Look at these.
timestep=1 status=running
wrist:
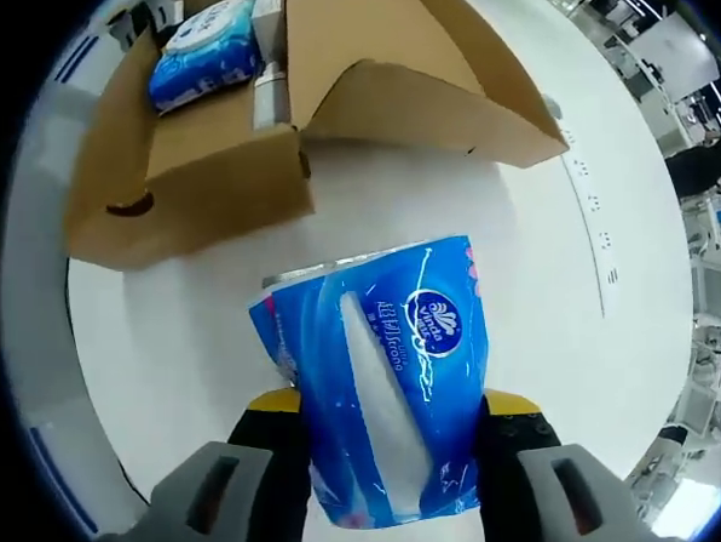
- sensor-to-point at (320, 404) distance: 7.7 centimetres
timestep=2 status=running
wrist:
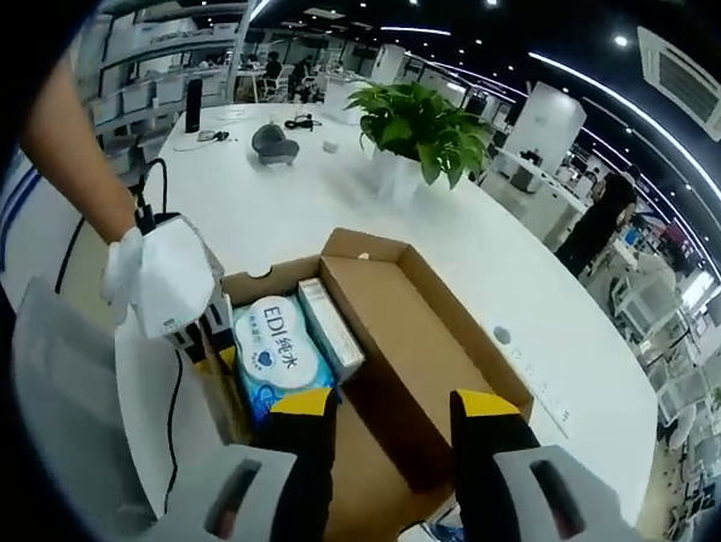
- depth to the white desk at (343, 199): 58.1 centimetres
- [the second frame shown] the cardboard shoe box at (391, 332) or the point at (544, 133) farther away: the point at (544, 133)
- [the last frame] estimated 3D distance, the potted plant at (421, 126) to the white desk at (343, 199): 24.6 centimetres
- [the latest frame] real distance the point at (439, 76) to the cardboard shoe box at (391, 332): 658.2 centimetres
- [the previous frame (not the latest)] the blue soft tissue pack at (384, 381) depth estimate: 7.4 centimetres
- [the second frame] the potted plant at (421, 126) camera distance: 48.6 centimetres
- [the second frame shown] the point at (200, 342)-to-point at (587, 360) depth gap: 19.2 centimetres
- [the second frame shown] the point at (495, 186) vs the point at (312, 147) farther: the point at (495, 186)
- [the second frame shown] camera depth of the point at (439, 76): 453.1 centimetres
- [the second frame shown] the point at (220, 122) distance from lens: 83.7 centimetres
